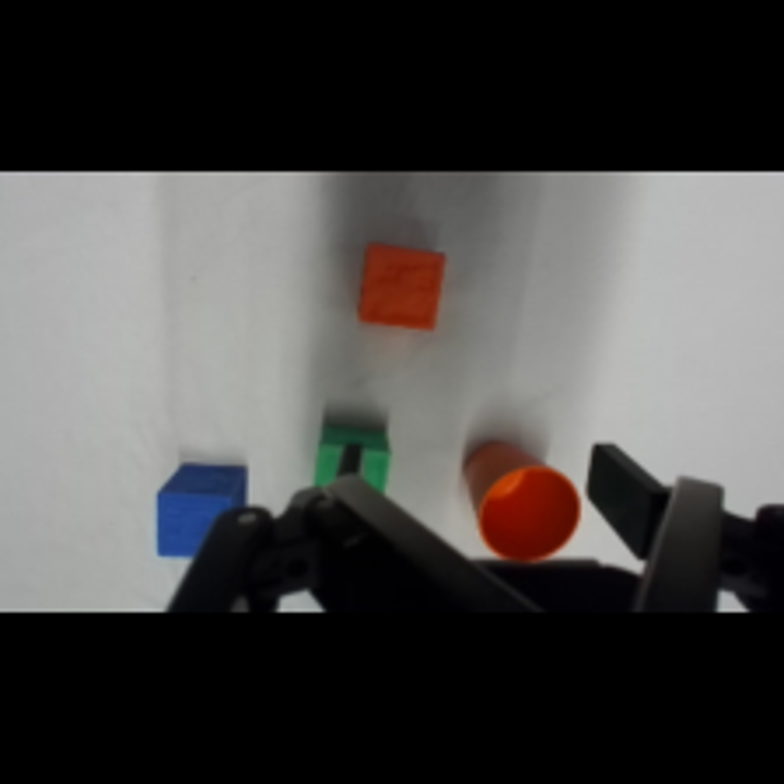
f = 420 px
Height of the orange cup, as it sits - 8 centimeters.
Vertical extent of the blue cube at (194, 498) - 5 centimeters.
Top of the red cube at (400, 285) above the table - 5 centimeters.
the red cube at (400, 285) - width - 5 centimeters.
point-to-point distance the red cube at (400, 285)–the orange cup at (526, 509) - 22 centimeters.
